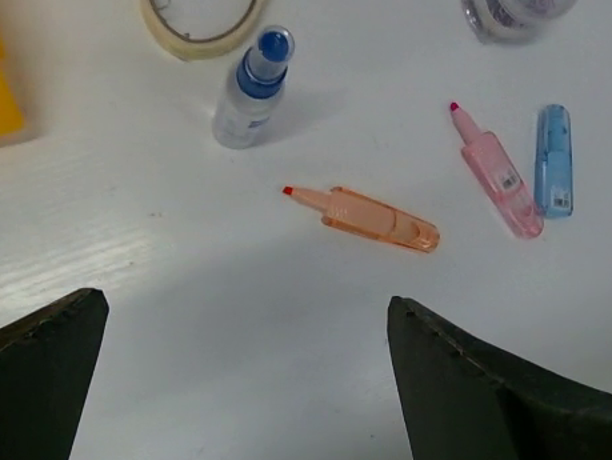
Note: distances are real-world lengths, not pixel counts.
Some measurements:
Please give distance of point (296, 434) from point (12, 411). 27.1 centimeters
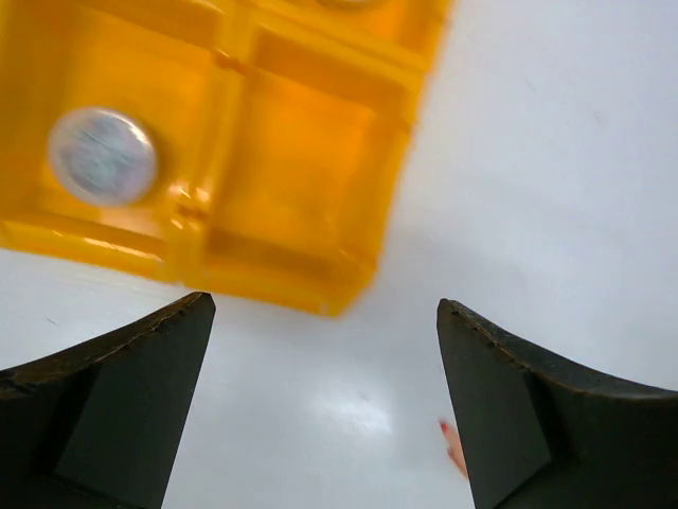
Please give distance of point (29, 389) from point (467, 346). 9.7 centimeters
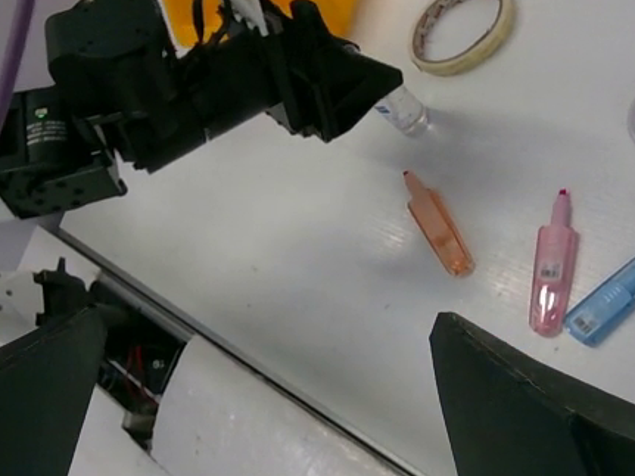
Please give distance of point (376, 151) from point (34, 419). 49.3 centimeters
